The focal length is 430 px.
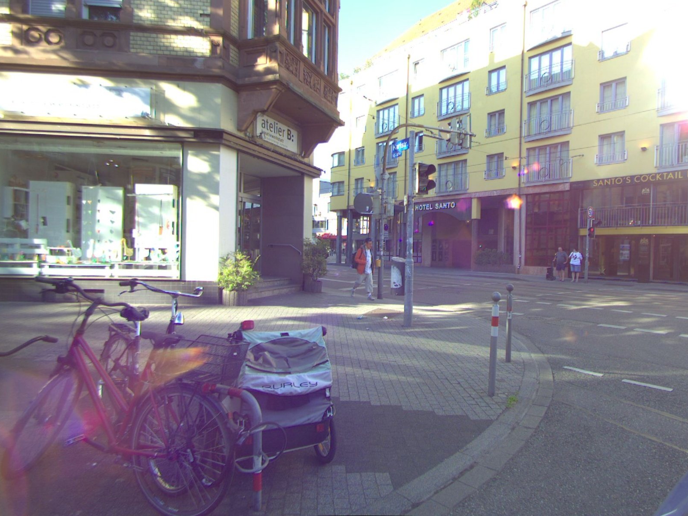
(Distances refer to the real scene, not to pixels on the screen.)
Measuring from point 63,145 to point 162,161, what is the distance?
296cm

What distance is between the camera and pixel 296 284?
462 inches

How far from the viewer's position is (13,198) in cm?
980

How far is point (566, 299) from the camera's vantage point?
39.8 feet

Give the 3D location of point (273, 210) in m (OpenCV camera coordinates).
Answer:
(-2.01, -1.31, 12.39)

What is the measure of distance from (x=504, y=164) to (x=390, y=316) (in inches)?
855

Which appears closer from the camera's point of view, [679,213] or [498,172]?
[679,213]

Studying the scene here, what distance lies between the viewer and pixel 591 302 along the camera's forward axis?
1159 cm

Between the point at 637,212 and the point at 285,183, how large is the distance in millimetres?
19160

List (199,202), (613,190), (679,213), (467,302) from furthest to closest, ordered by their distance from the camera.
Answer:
(613,190), (679,213), (467,302), (199,202)

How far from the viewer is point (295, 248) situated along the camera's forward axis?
477 inches

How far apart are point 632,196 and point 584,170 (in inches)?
108

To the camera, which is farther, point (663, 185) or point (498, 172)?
point (498, 172)

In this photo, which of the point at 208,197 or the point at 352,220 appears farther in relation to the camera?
the point at 352,220

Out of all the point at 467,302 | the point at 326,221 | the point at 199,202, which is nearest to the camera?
the point at 199,202

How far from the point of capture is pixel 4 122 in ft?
27.5

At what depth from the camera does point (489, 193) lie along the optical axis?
27938mm

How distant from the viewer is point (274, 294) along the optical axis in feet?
34.7

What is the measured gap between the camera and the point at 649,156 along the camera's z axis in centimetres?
2053

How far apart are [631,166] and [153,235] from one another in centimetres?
2255

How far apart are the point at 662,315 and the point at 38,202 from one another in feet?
45.1

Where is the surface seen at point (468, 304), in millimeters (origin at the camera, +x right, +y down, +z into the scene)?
(3316, 1194, 11226)

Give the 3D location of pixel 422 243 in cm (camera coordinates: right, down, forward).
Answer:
(671, -117, 3627)
